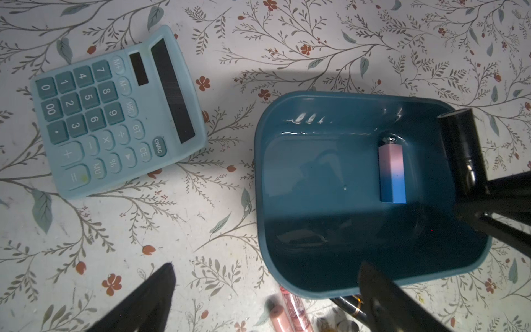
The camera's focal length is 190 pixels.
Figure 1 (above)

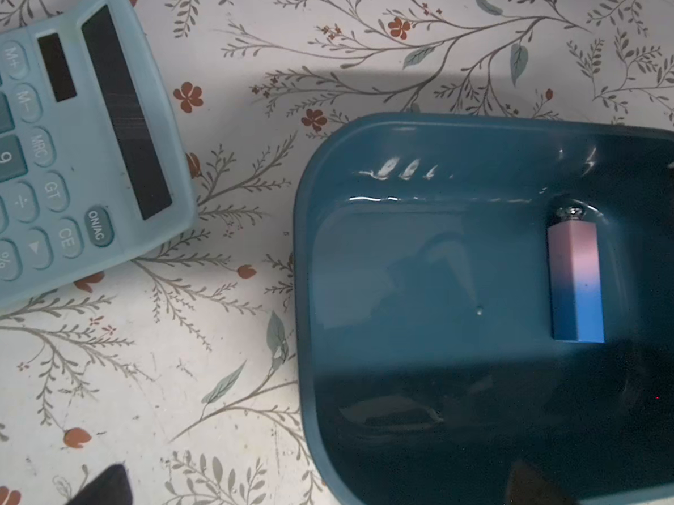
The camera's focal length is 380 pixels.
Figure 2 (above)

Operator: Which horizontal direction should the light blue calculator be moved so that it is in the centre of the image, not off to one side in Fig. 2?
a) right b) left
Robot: a
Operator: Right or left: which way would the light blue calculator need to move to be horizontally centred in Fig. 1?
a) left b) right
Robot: b
